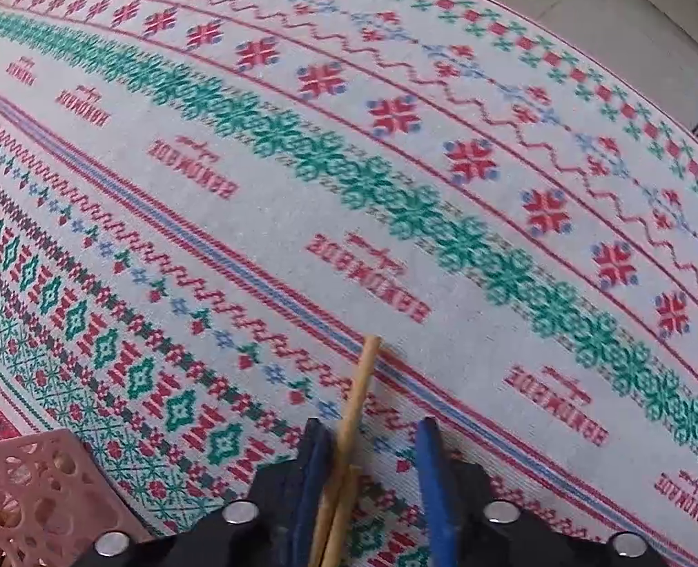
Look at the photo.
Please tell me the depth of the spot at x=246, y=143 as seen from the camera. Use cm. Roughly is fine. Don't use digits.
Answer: Thirteen centimetres
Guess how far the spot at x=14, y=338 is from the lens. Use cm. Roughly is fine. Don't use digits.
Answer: Fourteen centimetres
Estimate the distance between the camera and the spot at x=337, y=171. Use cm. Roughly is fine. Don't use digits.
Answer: Thirteen centimetres
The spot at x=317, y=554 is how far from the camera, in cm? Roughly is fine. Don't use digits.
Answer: Eleven centimetres
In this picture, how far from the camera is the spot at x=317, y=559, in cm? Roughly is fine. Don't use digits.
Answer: Eleven centimetres
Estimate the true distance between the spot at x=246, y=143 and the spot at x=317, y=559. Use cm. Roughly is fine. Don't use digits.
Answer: Fourteen centimetres
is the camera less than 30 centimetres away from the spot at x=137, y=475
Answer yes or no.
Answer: Yes
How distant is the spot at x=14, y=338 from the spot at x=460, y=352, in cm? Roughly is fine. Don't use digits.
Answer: Seventeen centimetres
